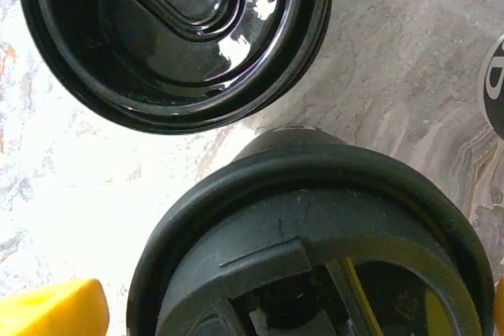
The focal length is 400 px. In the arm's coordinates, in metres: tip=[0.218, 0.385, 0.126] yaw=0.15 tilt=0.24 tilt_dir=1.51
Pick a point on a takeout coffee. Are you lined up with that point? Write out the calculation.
Takeout coffee: pixel (311, 278)
Spot straight below the gripper: (302, 295)
Error right in the image ≈ 0.002 m
Error up in the image ≈ 0.011 m
Image right, in the arm's axes = (cos(yaw), sin(yaw)) = (cos(0.15), sin(0.15)) = (0.989, 0.149)
Image up, in the arm's axes = (-sin(yaw), cos(yaw)) = (-0.149, 0.989)
Move = error right · image right + error up · image up = 0.002 · (0.989, 0.149) + 0.011 · (-0.149, 0.989) = (0.000, 0.011) m
Goal = tip + move = (0.218, 0.385) + (0.000, 0.011) = (0.218, 0.396) m
Distance to move = √(0.000² + 0.011²) = 0.011 m
Lined up (within 0.02 m)? 0.011 < 0.02, so yes
